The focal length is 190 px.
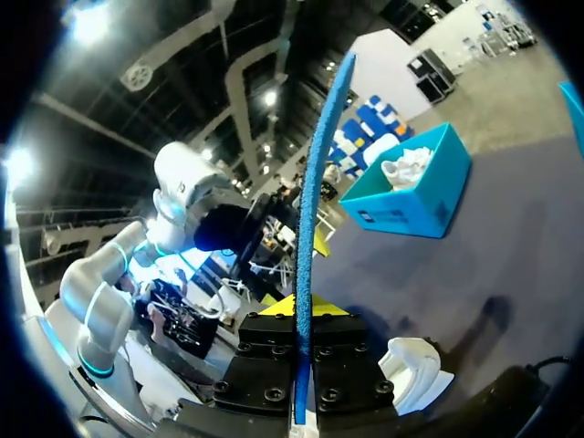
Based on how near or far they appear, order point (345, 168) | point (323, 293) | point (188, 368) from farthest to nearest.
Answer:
point (345, 168)
point (188, 368)
point (323, 293)

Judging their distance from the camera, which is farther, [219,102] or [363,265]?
[219,102]

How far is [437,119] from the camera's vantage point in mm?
2850

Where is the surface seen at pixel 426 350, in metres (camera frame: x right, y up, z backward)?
(0.136, -0.142, -0.148)

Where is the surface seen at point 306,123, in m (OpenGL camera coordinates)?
(0.054, 3.813, -6.568)

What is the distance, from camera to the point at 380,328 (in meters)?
0.316

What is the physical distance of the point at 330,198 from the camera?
4922 millimetres

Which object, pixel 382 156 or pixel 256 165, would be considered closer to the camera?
pixel 382 156

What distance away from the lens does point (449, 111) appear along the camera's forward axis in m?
2.578

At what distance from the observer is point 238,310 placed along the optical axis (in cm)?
367.6

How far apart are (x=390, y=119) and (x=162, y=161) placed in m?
3.754

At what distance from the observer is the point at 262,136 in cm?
653.2

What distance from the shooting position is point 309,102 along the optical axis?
5.954 metres

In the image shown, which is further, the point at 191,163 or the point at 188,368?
the point at 188,368

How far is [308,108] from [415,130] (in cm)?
417.0

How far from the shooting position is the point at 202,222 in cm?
18.3

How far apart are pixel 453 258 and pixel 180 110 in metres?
5.473

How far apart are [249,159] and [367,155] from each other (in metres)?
5.614

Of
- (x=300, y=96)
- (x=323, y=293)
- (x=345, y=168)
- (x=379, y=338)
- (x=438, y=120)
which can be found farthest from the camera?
(x=300, y=96)

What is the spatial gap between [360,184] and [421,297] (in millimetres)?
487

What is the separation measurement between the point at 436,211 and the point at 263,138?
7215 millimetres

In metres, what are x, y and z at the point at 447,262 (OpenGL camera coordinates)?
(0.279, -0.074, -0.295)

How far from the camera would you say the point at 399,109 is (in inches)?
167.44
